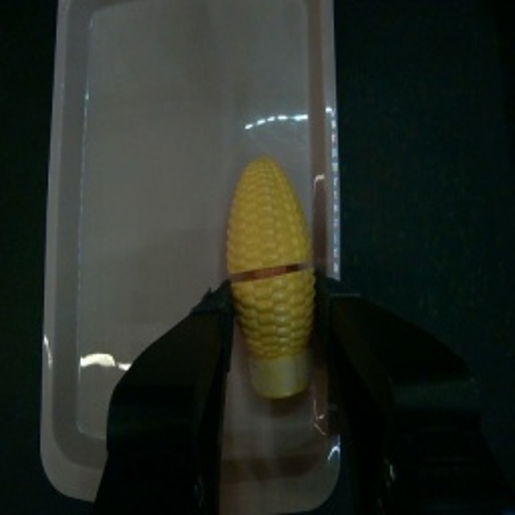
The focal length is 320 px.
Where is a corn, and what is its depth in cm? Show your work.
Position in the image: (268, 246)
Edges: (233, 280), (313, 274)
Span in the image = √((313 - 233)² + (280 - 274)²) = 80 px
True span ≈ 3.4 cm
Depth = focal length × true span / span in the image = 320 × 3.4 / 80 = 13.6 cm
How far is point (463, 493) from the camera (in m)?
0.063
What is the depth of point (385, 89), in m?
0.163
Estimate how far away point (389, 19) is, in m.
0.167
